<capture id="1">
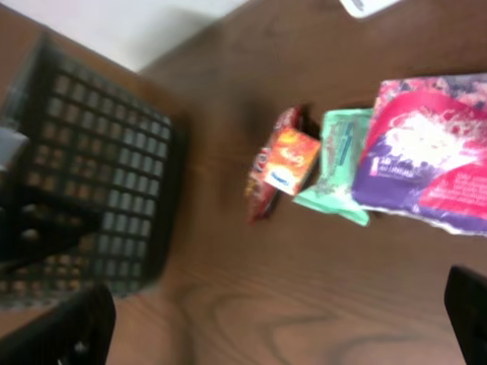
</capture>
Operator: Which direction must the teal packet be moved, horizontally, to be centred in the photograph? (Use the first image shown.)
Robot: left
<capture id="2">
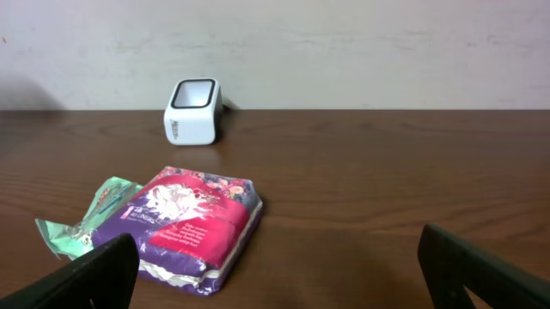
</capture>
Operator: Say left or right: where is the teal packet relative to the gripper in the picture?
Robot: left
